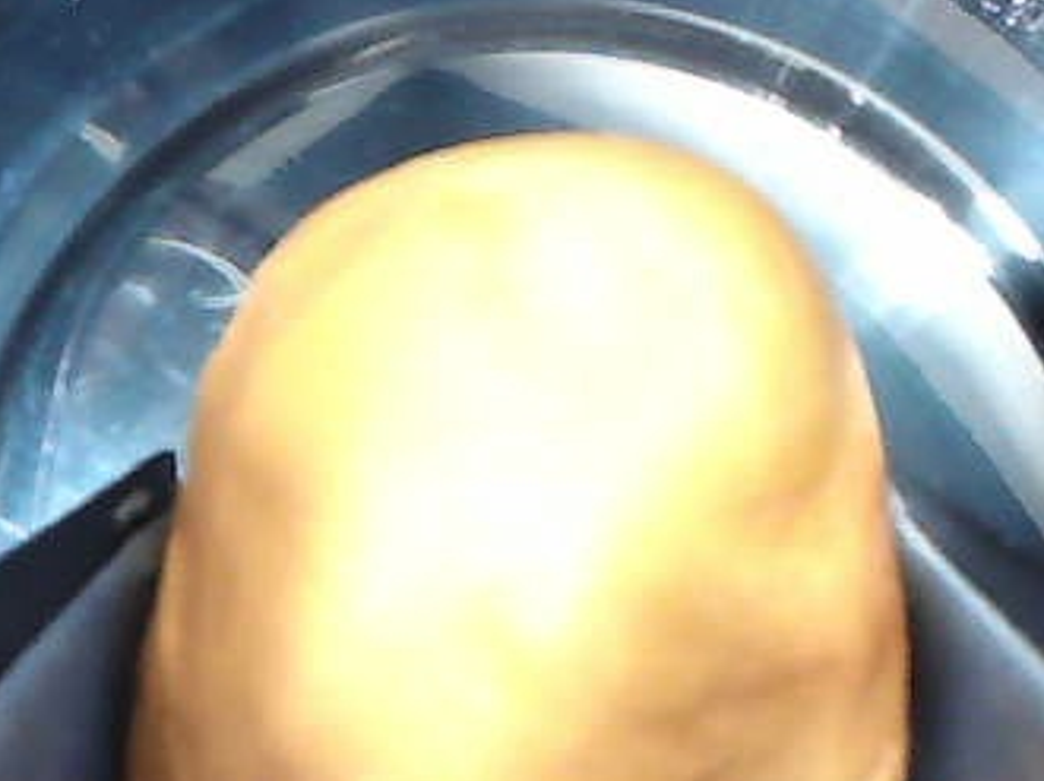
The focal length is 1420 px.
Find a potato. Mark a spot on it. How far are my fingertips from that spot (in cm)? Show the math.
Where the fingertips would meet: pixel (514, 489), depth ~ 13.4 cm
Potato: pixel (523, 532), depth ~ 8.5 cm
Forward = object depth - fingertip depth = 8.5 - 13.4 = -4.9 cm
Right of the fingertips ~ 0.1 cm
Down from the fingertips ~ -0.7 cm
Total distance = sqrt(forward**2 + right**2 + down**2) = sqrt((-4.9)**2 + 0.1**2 + (-0.7)**2) = 5.0 cm
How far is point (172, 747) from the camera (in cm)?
9.6
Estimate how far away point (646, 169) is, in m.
0.10
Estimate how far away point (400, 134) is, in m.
0.17
